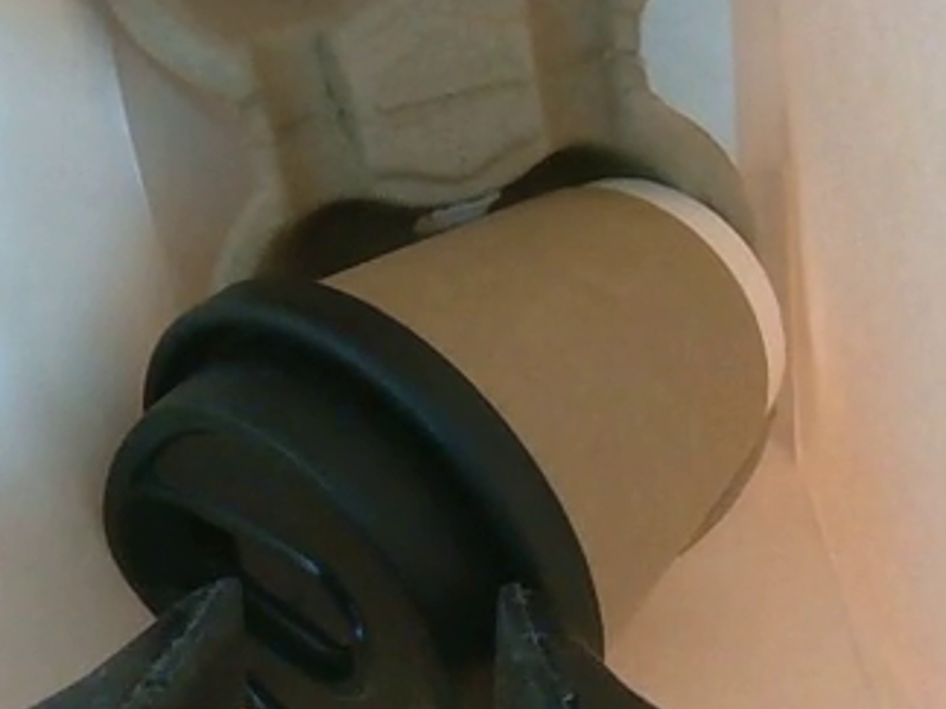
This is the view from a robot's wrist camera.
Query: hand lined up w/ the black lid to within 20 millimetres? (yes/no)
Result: yes
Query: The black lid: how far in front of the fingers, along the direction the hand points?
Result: ~22 millimetres
